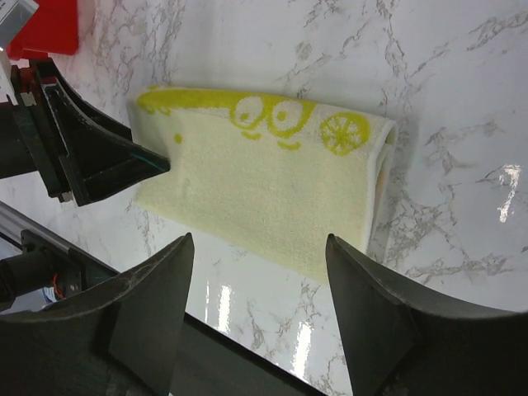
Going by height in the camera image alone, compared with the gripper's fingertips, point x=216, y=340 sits lower.
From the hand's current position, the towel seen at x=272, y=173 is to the right.
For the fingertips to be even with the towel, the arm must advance 9.7cm.
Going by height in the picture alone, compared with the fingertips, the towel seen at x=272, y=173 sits higher.
